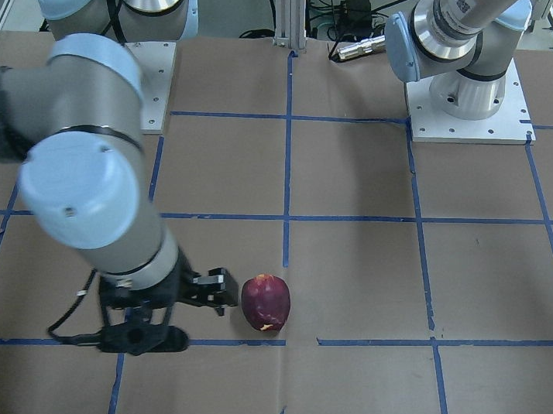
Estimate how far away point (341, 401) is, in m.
0.81
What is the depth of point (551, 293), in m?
0.92
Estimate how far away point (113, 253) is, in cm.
43.9
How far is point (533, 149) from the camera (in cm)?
108.5
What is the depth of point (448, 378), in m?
0.83
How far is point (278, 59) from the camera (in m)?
1.16
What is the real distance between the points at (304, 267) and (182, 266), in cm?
38.7
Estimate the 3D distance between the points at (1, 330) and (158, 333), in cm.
48.2
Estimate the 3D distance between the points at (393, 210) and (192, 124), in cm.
43.3
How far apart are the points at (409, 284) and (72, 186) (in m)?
0.62
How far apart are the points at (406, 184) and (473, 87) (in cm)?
23.6
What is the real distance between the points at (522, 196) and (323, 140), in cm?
39.9
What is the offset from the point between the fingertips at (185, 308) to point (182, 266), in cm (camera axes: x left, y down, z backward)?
-3.3, -5.4, 13.9
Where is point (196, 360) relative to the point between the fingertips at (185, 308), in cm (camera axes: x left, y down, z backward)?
2.1, 9.4, -14.5
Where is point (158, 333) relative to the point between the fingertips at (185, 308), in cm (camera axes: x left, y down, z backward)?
-2.2, 0.8, 18.2
